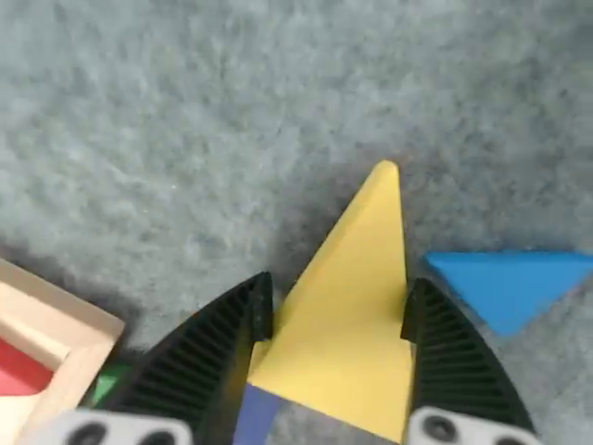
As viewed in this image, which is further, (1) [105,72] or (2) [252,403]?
(2) [252,403]

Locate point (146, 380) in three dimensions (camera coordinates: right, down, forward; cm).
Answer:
(-2.9, 3.3, 8.5)

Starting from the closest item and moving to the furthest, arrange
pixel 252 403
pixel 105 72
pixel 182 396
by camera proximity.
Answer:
pixel 182 396 → pixel 105 72 → pixel 252 403

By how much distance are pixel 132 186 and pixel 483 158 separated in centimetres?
9.7

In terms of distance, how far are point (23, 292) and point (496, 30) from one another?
14.3cm

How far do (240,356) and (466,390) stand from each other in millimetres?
50

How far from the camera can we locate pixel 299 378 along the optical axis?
123mm

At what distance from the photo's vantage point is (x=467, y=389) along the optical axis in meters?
0.084

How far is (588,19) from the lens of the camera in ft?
0.347

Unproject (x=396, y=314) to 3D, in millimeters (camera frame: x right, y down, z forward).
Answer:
(29, 27, 119)

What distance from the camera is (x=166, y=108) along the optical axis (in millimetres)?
110

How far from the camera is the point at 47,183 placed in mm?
115

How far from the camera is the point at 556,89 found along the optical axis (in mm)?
111

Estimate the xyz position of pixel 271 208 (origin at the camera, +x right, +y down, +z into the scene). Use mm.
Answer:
(-6, -3, 119)

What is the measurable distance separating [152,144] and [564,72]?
11.0 cm

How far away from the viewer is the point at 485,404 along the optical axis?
0.263 ft

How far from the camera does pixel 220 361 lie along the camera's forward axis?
3.66 inches

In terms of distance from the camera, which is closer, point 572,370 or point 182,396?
point 182,396

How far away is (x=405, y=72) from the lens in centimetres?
10.9

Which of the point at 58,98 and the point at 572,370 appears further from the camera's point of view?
the point at 572,370

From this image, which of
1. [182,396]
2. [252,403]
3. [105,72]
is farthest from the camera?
[252,403]

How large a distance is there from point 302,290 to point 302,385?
0.030m

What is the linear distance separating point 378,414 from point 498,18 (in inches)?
4.54
